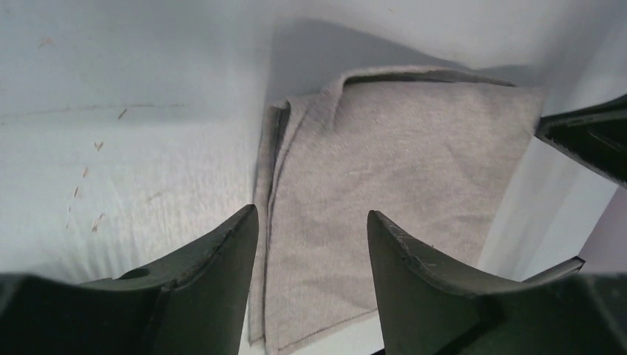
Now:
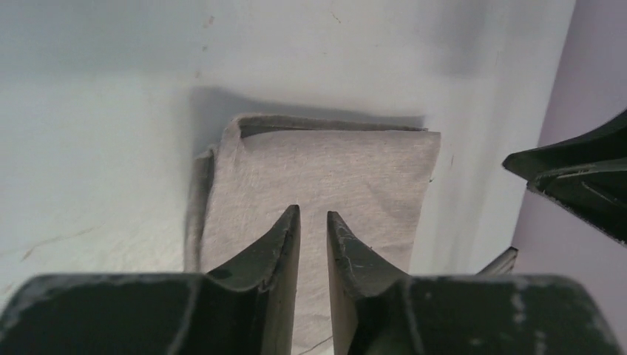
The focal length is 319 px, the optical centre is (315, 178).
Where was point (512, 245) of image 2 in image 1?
[579, 255]
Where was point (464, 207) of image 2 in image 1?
[544, 197]
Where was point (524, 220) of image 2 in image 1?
[600, 230]
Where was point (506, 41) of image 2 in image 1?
out of view
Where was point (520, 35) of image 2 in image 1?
out of view
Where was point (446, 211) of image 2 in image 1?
[524, 196]
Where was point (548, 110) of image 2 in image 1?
out of view
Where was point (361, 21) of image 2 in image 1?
out of view
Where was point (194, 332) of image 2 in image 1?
on the gripper
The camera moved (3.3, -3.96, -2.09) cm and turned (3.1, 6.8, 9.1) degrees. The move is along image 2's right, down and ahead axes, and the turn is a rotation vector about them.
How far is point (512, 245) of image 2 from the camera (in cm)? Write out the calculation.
Same point in image 1: (579, 255)
Lens distortion: small
Corrected for the turn = (579, 255) rotated by (-3.1, -6.8, -9.1) degrees = (532, 229)
Parallax in x = 532 - 512 = 20 px
Pixels from centre = 532 - 315 = 217 px
Depth = (focal length * move right - pixels from centre * move ahead) / parallax = (319 * 3.3 - 217 * (-2.09)) / 20 = (1052.7 - (-453.53)) / 20 = 1506.23 / 20 = 75.3 cm
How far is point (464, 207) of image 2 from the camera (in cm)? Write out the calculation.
Same point in image 1: (544, 197)
Lens distortion: small
Corrected for the turn = (544, 197) rotated by (-3.1, -6.8, -9.1) degrees = (493, 181)
Parallax in x = 493 - 464 = 29 px
Pixels from centre = 493 - 315 = 178 px
Depth = (focal length * move right - pixels from centre * move ahead) / parallax = (319 * 3.3 - 178 * (-2.09)) / 29 = (1052.7 - (-372.02)) / 29 = 1424.72 / 29 = 49.1 cm
